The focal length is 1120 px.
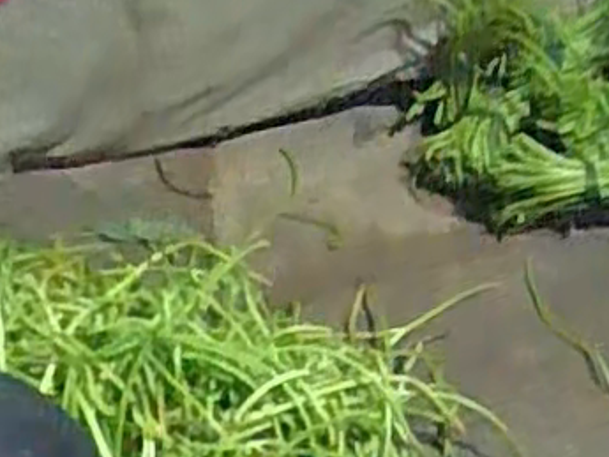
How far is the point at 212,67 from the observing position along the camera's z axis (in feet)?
3.40

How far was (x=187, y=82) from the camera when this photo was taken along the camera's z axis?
104.8 centimetres

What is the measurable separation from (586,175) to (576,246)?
0.240 ft

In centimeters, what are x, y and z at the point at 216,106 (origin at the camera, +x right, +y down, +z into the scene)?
(-8.5, -11.8, 108.6)

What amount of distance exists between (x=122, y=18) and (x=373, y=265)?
307 mm

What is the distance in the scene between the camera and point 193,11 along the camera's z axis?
96.6 cm

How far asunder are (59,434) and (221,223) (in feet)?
2.27

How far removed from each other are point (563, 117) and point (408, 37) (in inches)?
6.81

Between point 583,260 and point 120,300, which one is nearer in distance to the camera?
point 120,300

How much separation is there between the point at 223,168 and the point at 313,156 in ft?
0.39

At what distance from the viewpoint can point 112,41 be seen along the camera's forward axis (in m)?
1.00

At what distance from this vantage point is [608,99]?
106.3 cm

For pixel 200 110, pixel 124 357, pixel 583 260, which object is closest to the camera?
pixel 124 357

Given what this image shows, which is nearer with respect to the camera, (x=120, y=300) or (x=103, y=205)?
(x=120, y=300)

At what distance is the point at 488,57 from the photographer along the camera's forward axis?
41.91 inches

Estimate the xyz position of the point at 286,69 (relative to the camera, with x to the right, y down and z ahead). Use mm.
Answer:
(-17, -150, 1056)

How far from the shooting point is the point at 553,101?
1014mm

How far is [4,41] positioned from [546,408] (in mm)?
547

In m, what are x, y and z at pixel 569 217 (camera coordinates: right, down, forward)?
(0.236, -0.009, 0.990)

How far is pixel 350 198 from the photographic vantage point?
1085 mm

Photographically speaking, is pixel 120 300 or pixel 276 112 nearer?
pixel 120 300

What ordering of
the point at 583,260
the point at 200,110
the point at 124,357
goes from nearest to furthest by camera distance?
the point at 124,357 → the point at 583,260 → the point at 200,110

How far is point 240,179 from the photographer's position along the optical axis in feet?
3.44
